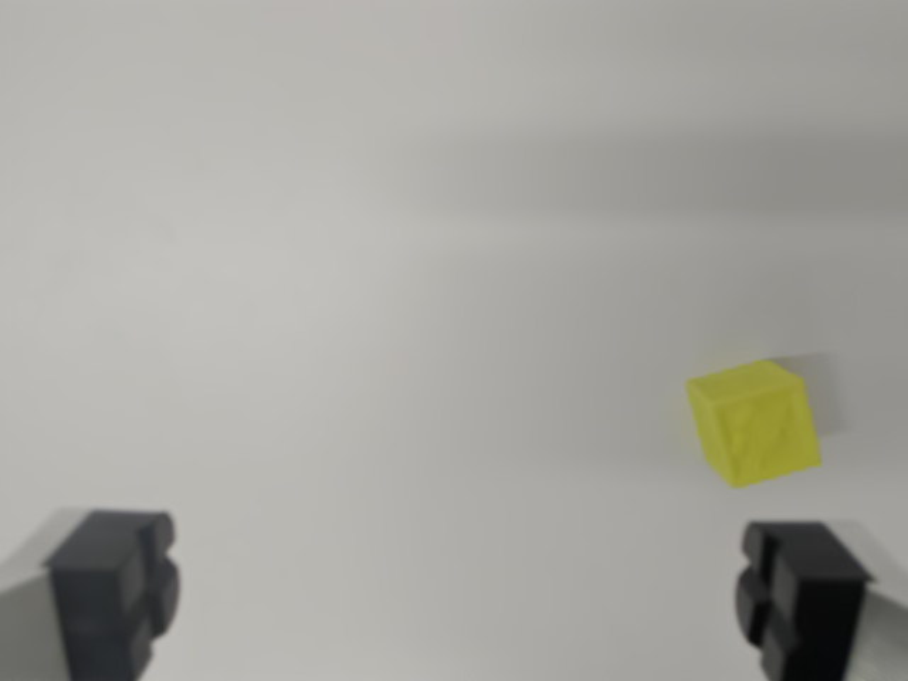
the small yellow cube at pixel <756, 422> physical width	0.065 m
